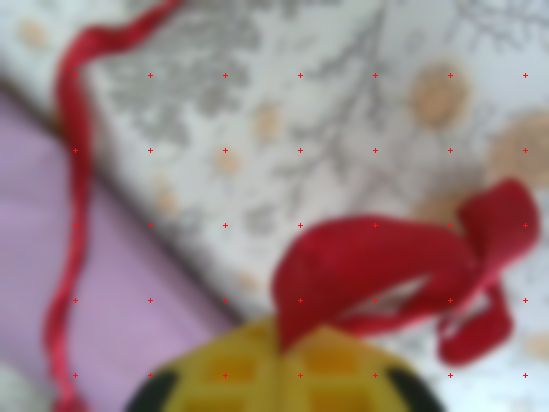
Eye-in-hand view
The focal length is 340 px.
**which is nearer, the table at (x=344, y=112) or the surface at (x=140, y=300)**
table at (x=344, y=112)

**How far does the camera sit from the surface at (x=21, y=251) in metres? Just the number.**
0.185

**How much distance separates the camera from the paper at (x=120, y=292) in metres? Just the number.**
0.177

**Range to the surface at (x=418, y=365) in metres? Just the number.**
0.172

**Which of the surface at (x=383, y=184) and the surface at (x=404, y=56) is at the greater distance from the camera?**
surface at (x=383, y=184)

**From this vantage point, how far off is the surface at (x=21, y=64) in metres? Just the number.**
0.176

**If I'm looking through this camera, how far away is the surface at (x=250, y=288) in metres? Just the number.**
0.189

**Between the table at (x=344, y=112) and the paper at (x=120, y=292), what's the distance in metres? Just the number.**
0.145

